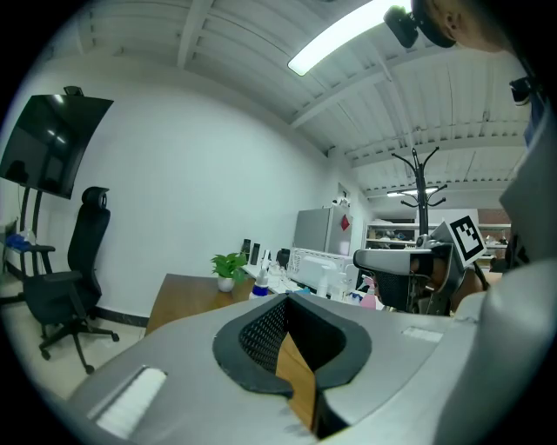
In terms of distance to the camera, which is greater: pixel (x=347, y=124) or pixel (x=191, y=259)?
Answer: pixel (x=347, y=124)
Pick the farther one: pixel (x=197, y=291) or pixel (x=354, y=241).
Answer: pixel (x=354, y=241)
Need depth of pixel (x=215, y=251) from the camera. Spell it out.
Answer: one thousand one hundred four millimetres
